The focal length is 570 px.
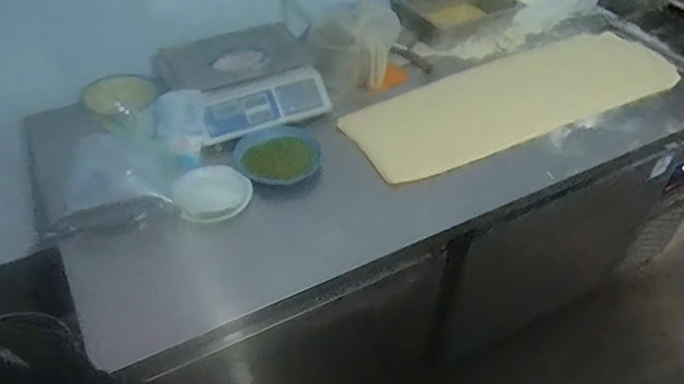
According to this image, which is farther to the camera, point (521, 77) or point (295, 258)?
point (521, 77)

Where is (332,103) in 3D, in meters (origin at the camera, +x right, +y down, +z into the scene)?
(-0.025, -0.224, 1.432)

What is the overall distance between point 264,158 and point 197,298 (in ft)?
1.098

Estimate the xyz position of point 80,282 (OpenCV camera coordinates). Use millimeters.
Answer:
(-523, 181, 1134)

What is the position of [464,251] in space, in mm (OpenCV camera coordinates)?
(272, 133, 1260)

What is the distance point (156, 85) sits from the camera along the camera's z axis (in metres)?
1.424

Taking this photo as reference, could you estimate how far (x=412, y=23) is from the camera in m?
1.641

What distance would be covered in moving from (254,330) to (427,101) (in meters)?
0.758

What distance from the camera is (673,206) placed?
1730 millimetres

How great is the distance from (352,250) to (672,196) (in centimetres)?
109.5

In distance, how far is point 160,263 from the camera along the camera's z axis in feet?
3.842

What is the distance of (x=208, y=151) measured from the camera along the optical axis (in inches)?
49.47

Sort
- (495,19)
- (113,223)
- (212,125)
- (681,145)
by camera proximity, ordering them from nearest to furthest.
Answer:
(113,223)
(212,125)
(681,145)
(495,19)

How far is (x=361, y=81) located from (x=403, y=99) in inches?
4.62

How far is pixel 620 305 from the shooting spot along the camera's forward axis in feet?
6.409

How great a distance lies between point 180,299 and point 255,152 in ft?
1.176

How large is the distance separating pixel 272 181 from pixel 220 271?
0.221 m

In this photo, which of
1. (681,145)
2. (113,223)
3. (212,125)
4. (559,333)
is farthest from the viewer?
(559,333)

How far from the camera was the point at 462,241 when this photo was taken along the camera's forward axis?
4.007ft

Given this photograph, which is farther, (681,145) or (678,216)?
(678,216)

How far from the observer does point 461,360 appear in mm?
1730

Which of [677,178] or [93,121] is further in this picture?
[677,178]

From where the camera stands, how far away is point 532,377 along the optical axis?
1.994m
